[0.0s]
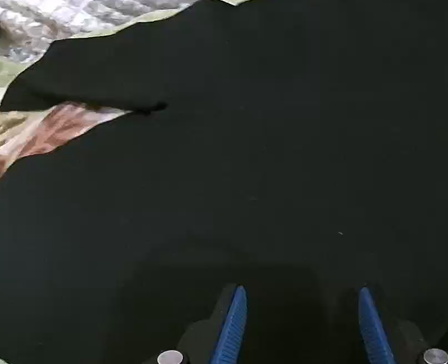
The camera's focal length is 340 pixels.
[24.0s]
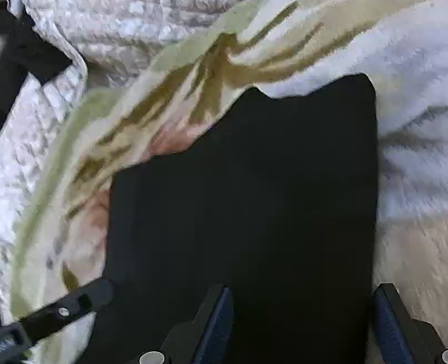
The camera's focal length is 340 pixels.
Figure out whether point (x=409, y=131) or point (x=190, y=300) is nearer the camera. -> Point (x=409, y=131).
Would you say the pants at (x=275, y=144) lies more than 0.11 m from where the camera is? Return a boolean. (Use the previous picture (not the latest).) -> True
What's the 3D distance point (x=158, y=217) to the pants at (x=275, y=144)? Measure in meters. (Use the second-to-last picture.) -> ~0.079 m.
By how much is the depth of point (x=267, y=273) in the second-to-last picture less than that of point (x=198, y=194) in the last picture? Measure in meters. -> 0.051 m.
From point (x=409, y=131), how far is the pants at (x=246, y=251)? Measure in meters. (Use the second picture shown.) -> ~0.093 m.
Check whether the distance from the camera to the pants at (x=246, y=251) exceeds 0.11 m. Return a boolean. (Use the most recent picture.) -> True
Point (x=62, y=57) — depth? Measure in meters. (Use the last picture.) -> ~0.639 m.
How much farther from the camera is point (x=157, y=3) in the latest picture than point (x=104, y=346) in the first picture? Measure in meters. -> 0.327 m.
